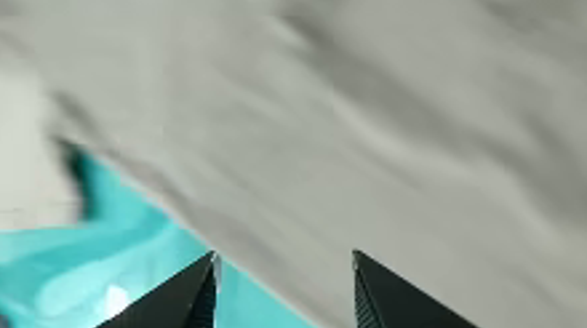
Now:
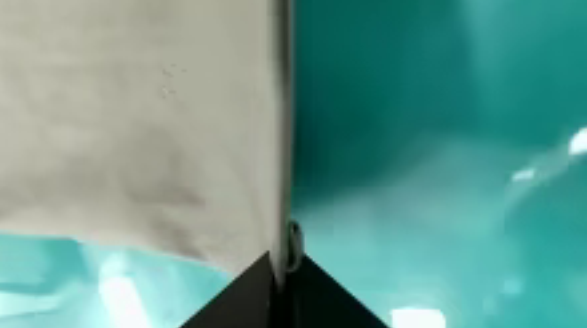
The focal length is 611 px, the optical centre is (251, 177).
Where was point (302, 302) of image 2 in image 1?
on the gripper
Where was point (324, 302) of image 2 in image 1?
on the gripper
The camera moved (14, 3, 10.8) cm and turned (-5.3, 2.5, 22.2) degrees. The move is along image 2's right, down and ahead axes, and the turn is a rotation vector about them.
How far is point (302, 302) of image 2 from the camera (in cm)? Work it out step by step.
Same point in image 1: it moves with the camera, so can't triangulate
Depth ≈ 13.6 cm
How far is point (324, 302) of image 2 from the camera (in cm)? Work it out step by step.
Same point in image 1: it moves with the camera, so can't triangulate
Depth ≈ 13.1 cm
